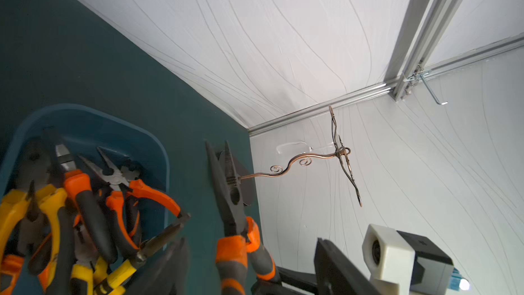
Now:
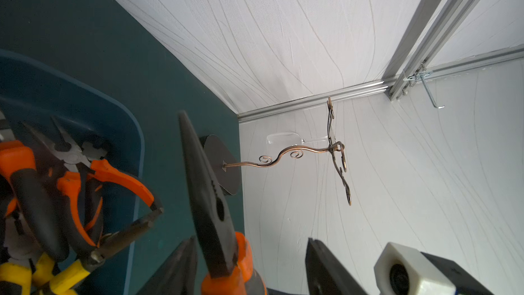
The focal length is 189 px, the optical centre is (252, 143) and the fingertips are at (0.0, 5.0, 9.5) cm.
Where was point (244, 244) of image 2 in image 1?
[252, 223]
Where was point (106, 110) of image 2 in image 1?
[138, 138]
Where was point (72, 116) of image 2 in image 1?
[112, 146]
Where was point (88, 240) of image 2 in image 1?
[132, 244]
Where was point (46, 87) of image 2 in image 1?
[95, 126]
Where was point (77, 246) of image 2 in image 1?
[125, 249]
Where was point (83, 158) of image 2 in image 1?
[123, 179]
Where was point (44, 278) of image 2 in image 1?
[101, 276]
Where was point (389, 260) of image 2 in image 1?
[371, 238]
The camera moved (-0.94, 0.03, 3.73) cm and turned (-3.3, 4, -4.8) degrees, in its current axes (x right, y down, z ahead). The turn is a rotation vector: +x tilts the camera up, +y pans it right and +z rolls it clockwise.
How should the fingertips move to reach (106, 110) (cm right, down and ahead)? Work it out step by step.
In image 1: (138, 138)
Lens distortion: small
With the camera's turn undone = (138, 138) rotated by (3.3, -4, 4.8) degrees = (120, 116)
Disparity in x = 120 - 106 = 14 px
Pixels from centre = 120 - 252 = -132 px
Depth = (focal length * move right - pixels from centre * move ahead) / disparity = (189 * (-0.94) - (-132) * 3.73) / 14 = (-177.66 - (-492.36)) / 14 = 314.7 / 14 = 22.5 cm
Right of the camera: about -17.5 cm
Down from the camera: about -3.7 cm
From the fingertips = (right, down, depth) - fingertips = (-17.5, -3.7, 22.5) - (0.0, 5.0, 9.5) = (-17.5, -8.7, 13.0) cm
Between the fingers? no
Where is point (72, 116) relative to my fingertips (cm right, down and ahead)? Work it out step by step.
In image 1: (112, 146)
Lens distortion: small
With the camera's turn undone = (112, 146) rotated by (3.3, -4, 4.8) degrees = (91, 122)
Disparity in x = 91 - 72 = 19 px
Pixels from centre = 91 - 252 = -161 px
Depth = (focal length * move right - pixels from centre * move ahead) / disparity = (189 * (-0.94) - (-161) * 3.73) / 19 = (-177.66 - (-600.53)) / 19 = 422.87 / 19 = 22.3 cm
Right of the camera: about -21.3 cm
Down from the camera: about -3.0 cm
From the fingertips = (right, down, depth) - fingertips = (-21.3, -3.0, 22.3) - (0.0, 5.0, 9.5) = (-21.3, -8.0, 12.8) cm
Between the fingers? no
